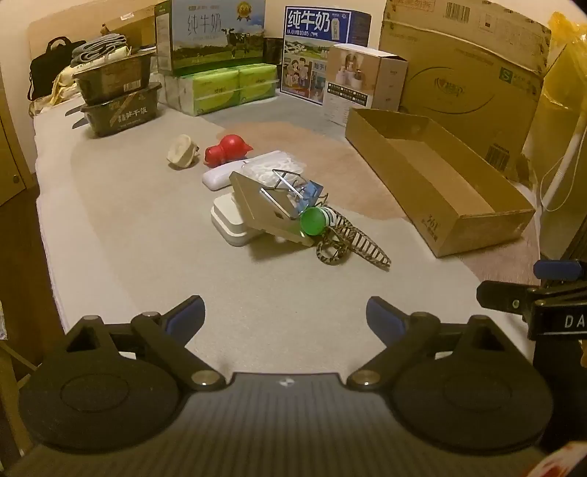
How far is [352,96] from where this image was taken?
1.680 ft

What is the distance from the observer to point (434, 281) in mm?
270

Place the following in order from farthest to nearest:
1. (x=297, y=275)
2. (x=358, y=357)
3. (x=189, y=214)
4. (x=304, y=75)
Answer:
(x=304, y=75), (x=189, y=214), (x=297, y=275), (x=358, y=357)

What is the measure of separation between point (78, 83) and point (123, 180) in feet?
1.018

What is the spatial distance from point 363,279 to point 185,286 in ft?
0.583

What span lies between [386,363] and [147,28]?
1536 millimetres

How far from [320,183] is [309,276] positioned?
16.9cm

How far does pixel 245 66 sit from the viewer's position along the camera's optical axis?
1.986ft

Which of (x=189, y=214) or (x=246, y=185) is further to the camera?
(x=189, y=214)

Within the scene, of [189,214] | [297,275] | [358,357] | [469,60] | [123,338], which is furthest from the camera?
[469,60]

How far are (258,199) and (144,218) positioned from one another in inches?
6.03

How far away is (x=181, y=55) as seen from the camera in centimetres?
49.8

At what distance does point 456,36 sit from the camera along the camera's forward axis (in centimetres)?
37.7

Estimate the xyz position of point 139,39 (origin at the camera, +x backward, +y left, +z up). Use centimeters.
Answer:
(-93.9, 71.4, 93.6)

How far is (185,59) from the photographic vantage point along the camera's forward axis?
20.16 inches

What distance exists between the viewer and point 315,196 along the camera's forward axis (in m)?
0.319

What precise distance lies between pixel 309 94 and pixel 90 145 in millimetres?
567

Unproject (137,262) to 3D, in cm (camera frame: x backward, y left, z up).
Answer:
(-26.2, 15.9, -3.3)

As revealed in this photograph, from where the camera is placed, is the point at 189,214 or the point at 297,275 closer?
the point at 297,275

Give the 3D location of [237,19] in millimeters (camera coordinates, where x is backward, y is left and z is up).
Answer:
(-528, 121, 532)

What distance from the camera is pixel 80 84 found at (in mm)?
401

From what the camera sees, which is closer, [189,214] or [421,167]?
[189,214]

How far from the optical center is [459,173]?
1.510 feet
